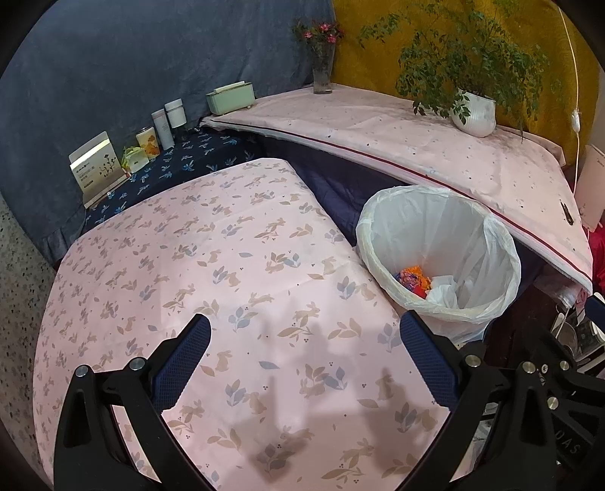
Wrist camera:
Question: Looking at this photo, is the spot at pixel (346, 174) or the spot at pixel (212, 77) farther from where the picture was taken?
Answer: the spot at pixel (212, 77)

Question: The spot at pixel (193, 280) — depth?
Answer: about 292 mm

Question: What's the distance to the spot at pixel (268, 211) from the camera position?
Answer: about 378 mm

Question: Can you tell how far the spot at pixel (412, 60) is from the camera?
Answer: about 526 mm

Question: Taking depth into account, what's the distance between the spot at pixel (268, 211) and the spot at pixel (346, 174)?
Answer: about 417 mm

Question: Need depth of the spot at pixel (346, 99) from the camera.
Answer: about 844 mm

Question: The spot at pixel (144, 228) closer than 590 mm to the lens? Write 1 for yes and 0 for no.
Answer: 1

